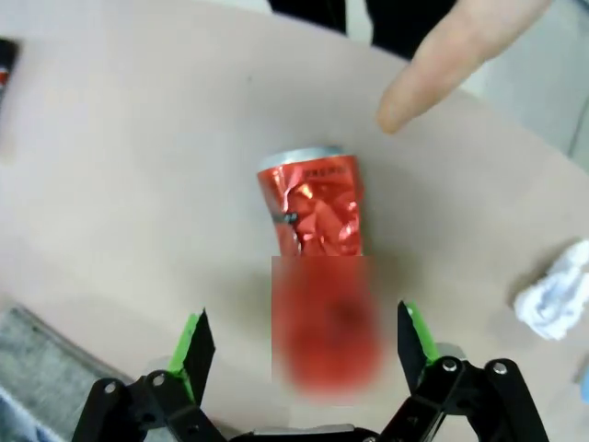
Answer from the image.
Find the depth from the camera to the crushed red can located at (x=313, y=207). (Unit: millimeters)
147 millimeters
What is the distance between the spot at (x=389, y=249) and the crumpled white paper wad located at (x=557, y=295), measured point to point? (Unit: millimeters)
112 millimeters
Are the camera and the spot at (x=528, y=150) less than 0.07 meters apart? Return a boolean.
false
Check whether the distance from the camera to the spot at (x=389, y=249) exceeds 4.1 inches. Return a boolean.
true
